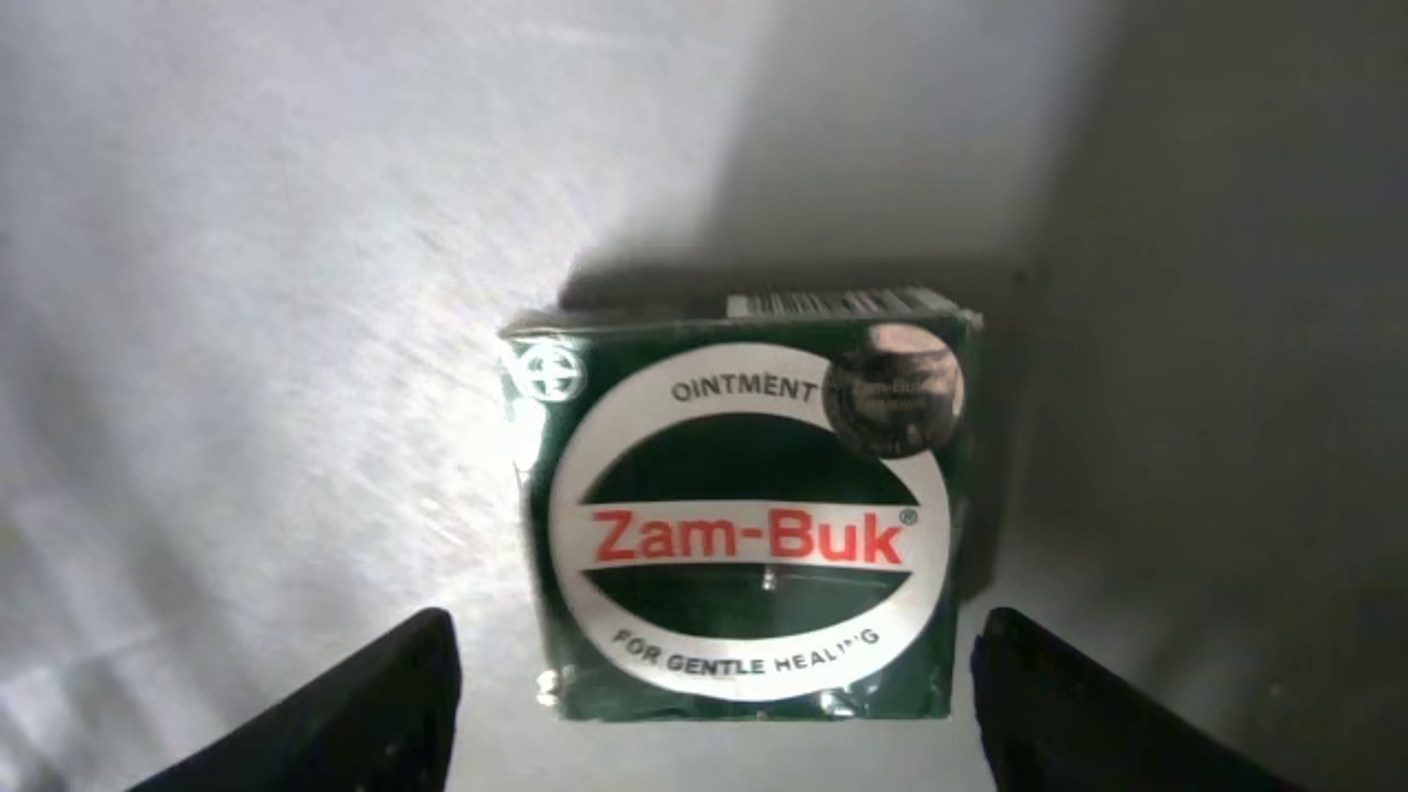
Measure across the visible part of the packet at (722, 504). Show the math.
True span ≈ 5.8 cm
Edge pixels: (523, 506), (965, 503)
Span in pixels = √((965 − 523)² + (506 − 503)²) = 442 px
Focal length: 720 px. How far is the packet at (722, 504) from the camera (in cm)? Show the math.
Distance from the camera = focal length × true span / span in pixels = 720 × 5.8 / 442 = 9.4 cm
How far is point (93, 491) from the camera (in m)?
0.131
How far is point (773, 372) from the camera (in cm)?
8.9
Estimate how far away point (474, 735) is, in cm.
14.1
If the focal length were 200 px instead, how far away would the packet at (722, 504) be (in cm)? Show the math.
Distance from the camera = focal length × true span / span in pixels = 200 × 5.8 / 442 = 2.6 cm
